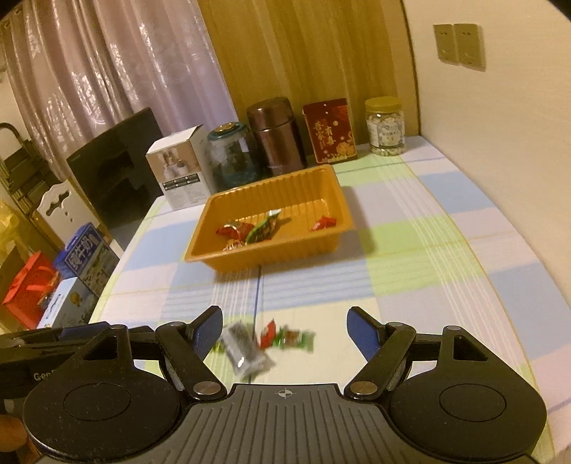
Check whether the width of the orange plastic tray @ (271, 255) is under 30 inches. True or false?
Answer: true
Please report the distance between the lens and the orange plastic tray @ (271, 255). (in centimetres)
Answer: 42.6
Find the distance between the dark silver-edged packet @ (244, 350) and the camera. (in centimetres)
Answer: 31.3
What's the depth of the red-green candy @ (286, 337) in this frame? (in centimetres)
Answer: 32.8
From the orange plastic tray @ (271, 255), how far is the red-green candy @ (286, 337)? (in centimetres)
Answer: 14.3
